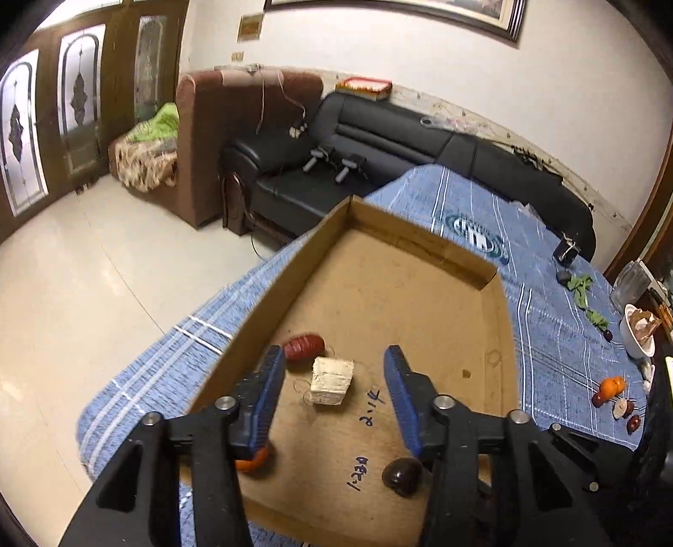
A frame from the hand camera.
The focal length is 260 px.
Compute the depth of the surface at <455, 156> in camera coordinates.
116.3 cm.
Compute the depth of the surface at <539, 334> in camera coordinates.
26.8 cm.
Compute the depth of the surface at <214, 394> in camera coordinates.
12.5 cm.
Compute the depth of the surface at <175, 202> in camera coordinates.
138.3 cm.
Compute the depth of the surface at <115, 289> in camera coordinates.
101.6 cm.
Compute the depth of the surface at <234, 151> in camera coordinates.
118.5 cm.
